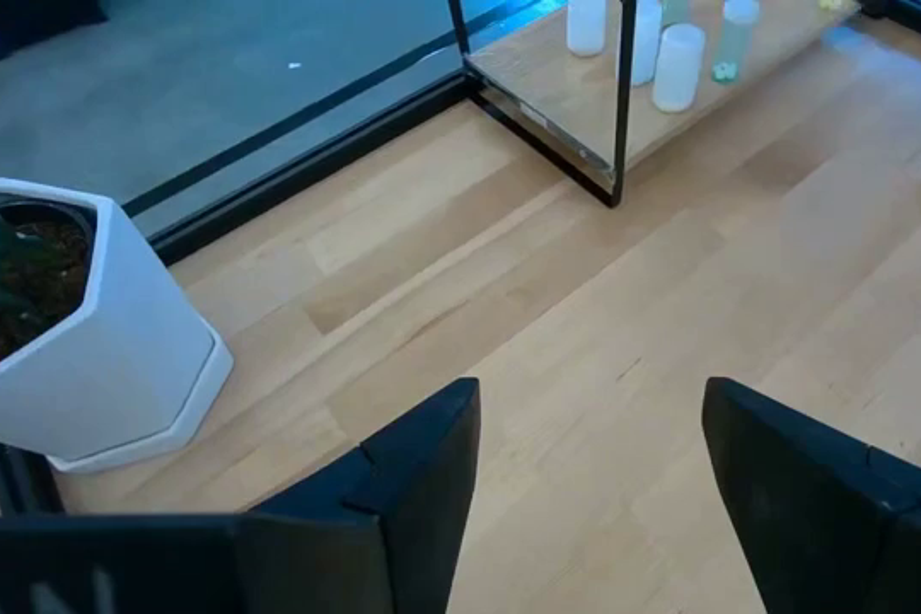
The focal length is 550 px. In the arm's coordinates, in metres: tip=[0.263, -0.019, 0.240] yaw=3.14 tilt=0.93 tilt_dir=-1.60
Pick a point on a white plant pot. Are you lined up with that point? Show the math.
White plant pot: pixel (91, 324)
Going straight down, the gripper lands at: (543, 583)
Error right in the picture ≈ -0.229 m
Error up in the picture ≈ 0.101 m
Picture right, in the arm's axes = (cos(yaw), sin(yaw)) = (cos(3.14), sin(3.14)) = (-1.000, 0.002)
Picture up, in the arm's axes = (-sin(yaw), cos(yaw)) = (-0.002, -1.000)
Move = error right · picture right + error up · picture up = -0.229 · (-1.000, 0.002) + 0.101 · (-0.002, -1.000) = (0.229, -0.101) m
Target = tip + move = (0.263, -0.019) + (0.229, -0.101) = (0.492, -0.120) m
Length of the move = √(0.229² + (-0.101)²) = 0.250 m
Lined up (within 0.02 m)? 0.250 ≥ 0.02, so no
